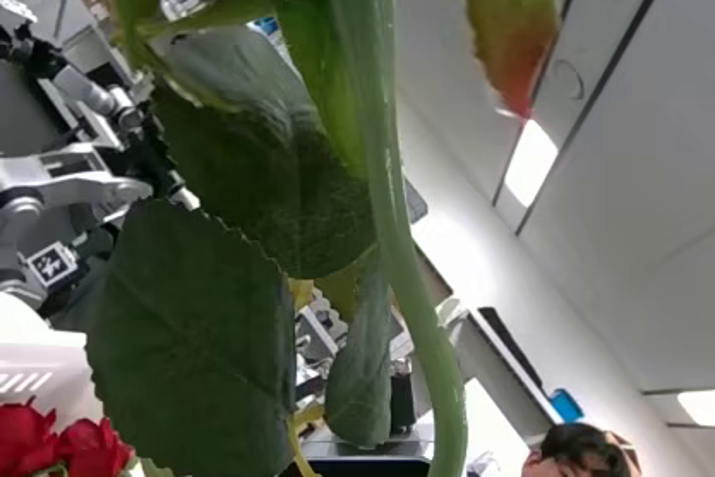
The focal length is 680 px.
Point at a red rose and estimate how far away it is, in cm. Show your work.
Position in the image: (26, 443)
Edge pixels: (29, 405), (29, 476)
Size in the image = 476 - 405 = 71 px
Real size: about 5.6 cm
Distance = focal length * real size / size in the image = 680 * 5.6 / 71 = 53.6 cm
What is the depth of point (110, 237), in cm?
180.1
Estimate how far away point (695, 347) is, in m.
4.684
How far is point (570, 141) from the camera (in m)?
4.336
